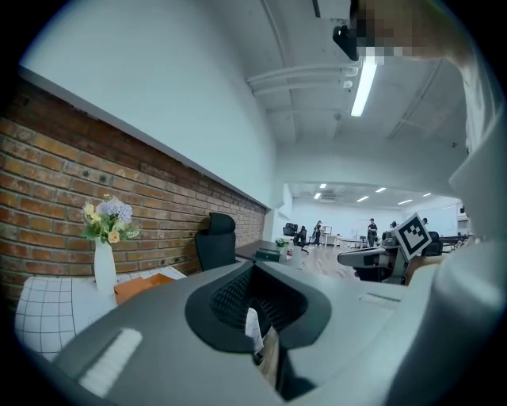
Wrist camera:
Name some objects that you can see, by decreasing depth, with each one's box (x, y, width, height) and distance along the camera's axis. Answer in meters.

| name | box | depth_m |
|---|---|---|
| black office chair | [283, 227, 12, 10] | 4.455 |
| black office chair | [293, 229, 16, 25] | 4.298 |
| dark green box | [255, 248, 25, 14] | 1.143 |
| black office chair | [195, 213, 76, 124] | 0.881 |

